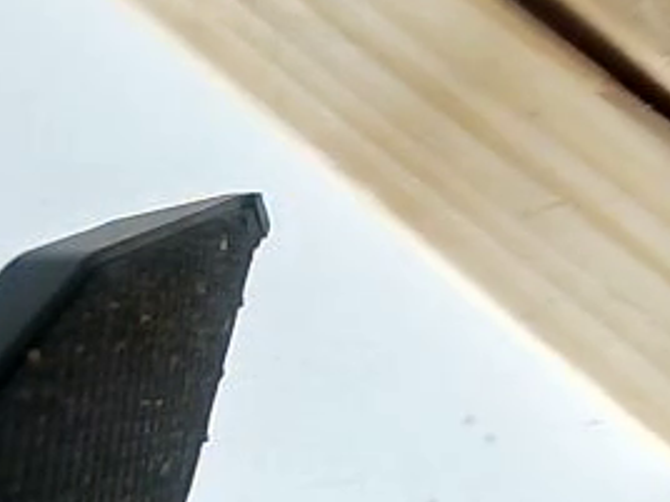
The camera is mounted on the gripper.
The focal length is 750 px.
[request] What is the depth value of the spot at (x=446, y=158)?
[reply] approx. 11.0 centimeters
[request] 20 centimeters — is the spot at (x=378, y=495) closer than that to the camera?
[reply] yes
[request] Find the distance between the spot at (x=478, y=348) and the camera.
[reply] approx. 11.8 centimeters
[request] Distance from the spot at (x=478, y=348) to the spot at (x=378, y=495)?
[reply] approx. 2.6 centimeters
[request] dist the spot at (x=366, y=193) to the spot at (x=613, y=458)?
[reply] approx. 5.5 centimeters
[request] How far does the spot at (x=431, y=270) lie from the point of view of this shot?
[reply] approx. 12.0 centimeters
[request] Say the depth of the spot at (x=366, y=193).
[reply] approx. 11.5 centimeters
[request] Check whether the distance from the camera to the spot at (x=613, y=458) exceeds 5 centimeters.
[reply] yes
